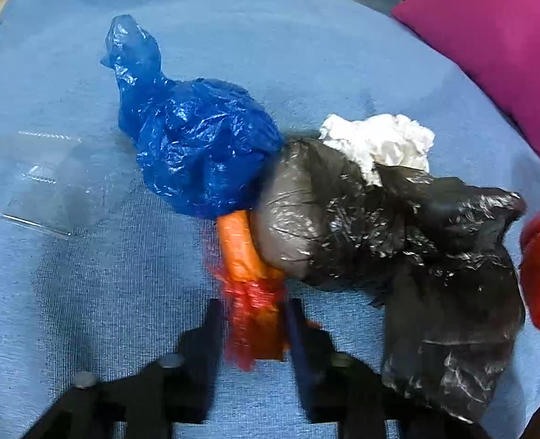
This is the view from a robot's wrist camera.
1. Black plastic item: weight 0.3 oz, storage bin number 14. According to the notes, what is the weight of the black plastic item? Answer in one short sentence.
The black plastic item weighs 0.3 oz.
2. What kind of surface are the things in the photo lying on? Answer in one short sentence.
They are lying on a blue fabric surface.
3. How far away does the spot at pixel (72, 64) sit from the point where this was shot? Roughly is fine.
205 mm
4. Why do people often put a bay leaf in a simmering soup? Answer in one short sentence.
A bay leaf adds a gentle herbal flavor to the soup.
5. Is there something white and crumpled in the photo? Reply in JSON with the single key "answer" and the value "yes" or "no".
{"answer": "yes"}
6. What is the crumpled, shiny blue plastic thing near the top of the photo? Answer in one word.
Bag
